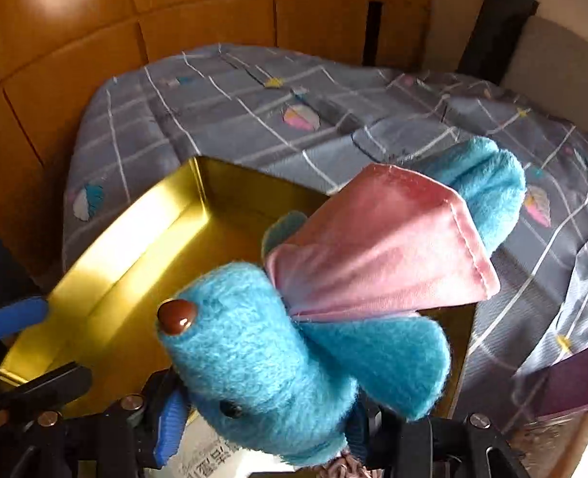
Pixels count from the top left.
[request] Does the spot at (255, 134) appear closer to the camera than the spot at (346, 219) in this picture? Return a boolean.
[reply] False
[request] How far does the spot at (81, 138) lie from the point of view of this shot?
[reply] The spot at (81, 138) sits about 16.7 inches away.
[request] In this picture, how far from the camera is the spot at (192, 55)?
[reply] The camera is 25.2 inches from the spot at (192, 55).
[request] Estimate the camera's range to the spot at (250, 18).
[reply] Somewhere near 26.7 inches.
